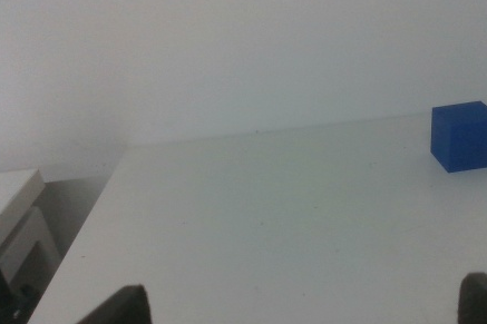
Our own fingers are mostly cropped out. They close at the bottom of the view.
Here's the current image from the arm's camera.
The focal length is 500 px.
> Would a move to the left bring the gripper in line with the blue cube?
no
> How far is the blue cube beyond where the jaws currently end, along the gripper axis?
approx. 36.7 cm
